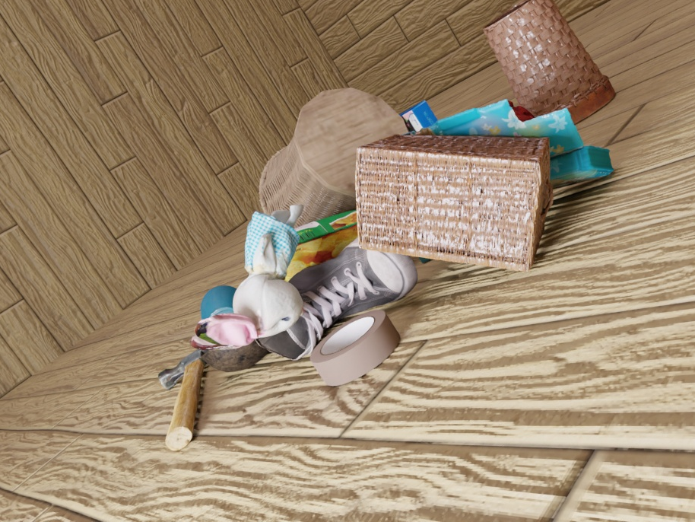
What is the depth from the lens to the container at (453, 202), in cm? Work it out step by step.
Edge pixels: (356, 199), (552, 199)
Physical size across the view ~ 20.9 cm
Apparent size = 552 - 356 = 196 px
Focal length ~ 700 px
Distance = focal length * physical size / apparent size = 700 * 20.9 / 196 = 74.6 cm
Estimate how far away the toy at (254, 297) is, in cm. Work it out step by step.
Edge pixels: (302, 205), (229, 347)
Physical size across the view ~ 18.5 cm
Apparent size = sqrt((302 - 229)**2 + (347 - 205)**2) = 160 px
Distance = focal length * physical size / apparent size = 700 * 18.5 / 160 = 80.9 cm
